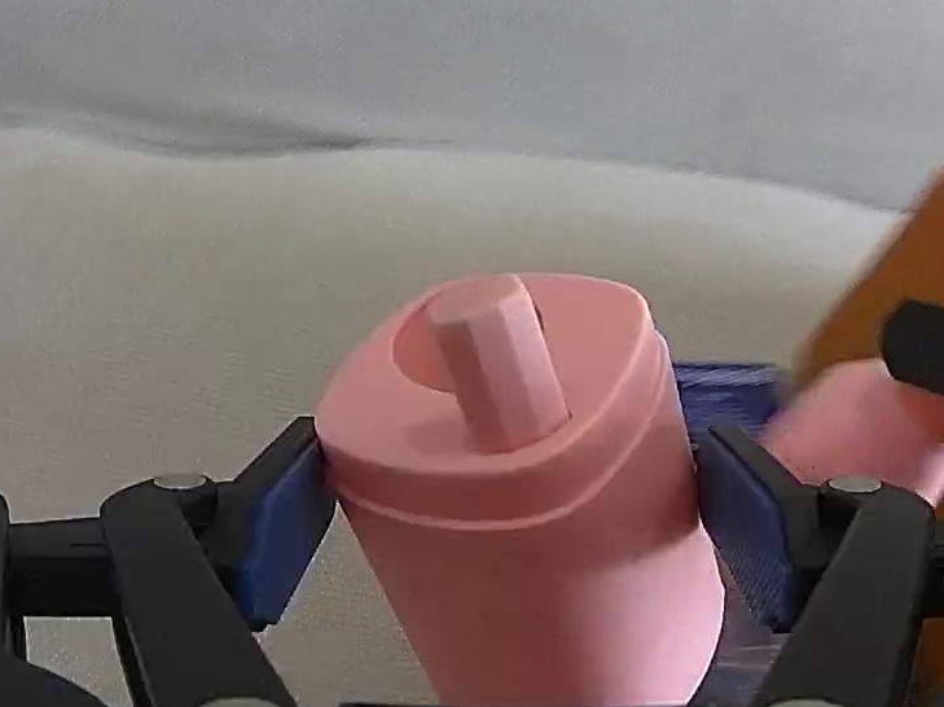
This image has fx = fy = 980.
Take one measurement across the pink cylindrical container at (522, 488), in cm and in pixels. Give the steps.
Physical size: about 4.9 cm
Opposite edges: (357, 540), (694, 463)
Size in pixels = sqrt((694 - 357)^2 + (540 - 463)^2) = 346 px
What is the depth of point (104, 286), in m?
0.339
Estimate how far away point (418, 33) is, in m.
0.433
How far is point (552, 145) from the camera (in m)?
0.470
